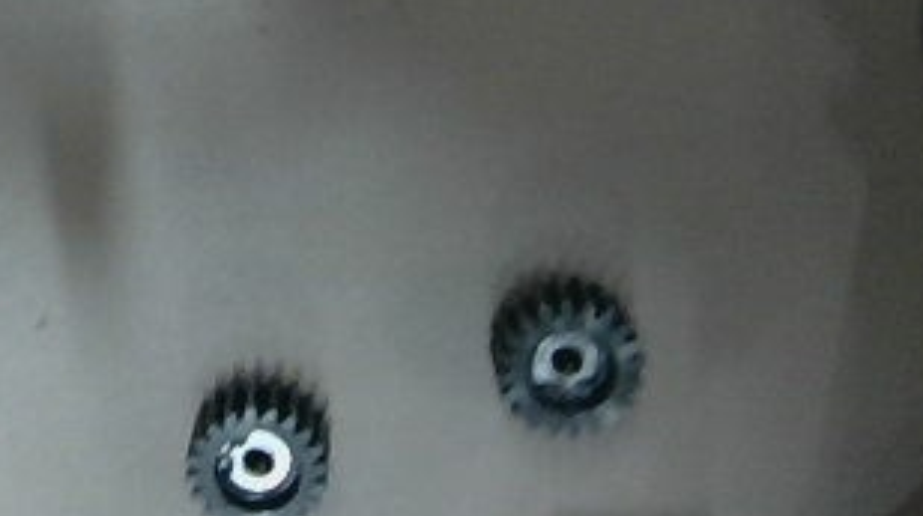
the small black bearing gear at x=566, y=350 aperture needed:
22 millimeters
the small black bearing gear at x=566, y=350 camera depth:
209 millimeters
